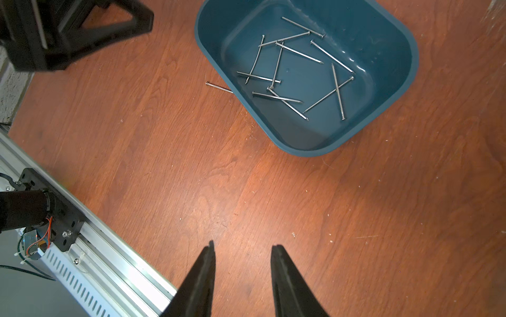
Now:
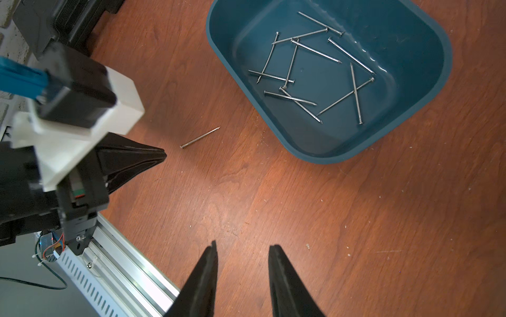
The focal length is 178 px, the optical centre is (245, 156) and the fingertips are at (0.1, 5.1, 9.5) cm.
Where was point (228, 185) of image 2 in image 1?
[217, 177]
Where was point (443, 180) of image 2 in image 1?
[414, 170]
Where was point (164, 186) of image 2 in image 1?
[154, 180]
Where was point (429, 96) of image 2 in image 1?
[400, 92]
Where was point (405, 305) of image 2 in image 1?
[382, 285]
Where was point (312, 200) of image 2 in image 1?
[297, 191]
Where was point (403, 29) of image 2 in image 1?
[376, 32]
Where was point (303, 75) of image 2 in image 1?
[289, 76]
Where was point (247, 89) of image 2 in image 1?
[235, 88]
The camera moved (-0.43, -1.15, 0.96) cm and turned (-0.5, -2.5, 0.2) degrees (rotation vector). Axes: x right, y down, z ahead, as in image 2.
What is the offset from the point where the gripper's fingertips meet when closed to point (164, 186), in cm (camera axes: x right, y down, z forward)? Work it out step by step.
Same point in image 1: (154, 180)
Lens distortion: small
Without the rotation = (154, 180) rotated by (0.5, 2.5, -0.2) degrees = (164, 178)
Parallax in y = 178 - 186 = -8 px, too small to triangulate
Estimated depth ≈ 29.7 cm
Right of the camera ≈ -13.4 cm
Down from the camera ≈ 4.8 cm
Offset = (right, down, depth) - fingertips = (-13.4, 4.8, 29.7) - (0.1, 5.1, 9.5) = (-13.5, -0.3, 20.2) cm
Would closing now pinch that exact spot? no
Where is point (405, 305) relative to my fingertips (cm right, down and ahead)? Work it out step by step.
Same point in image 1: (382, 285)
Lens distortion: small
Without the rotation = (382, 285) rotated by (0.5, 2.5, -0.2) degrees = (394, 287)
Parallax in y = 287 - 305 = -18 px
Pixels from centre = 287 - 156 = 131 px
Depth = (focal length · move down - pixels from centre · move ahead) / parallax = (178 · (-1.15) - 131 · 0.96) / (-18) = (-204.7 - 125.76) / (-18) = -330.46 / (-18) = 18.4 cm
Right of the camera ≈ 16.7 cm
Down from the camera ≈ 14.4 cm
Offset = (right, down, depth) - fingertips = (16.7, 14.4, 18.4) - (0.1, 5.1, 9.5) = (16.6, 9.3, 8.9) cm
Would closing now pinch that exact spot? no
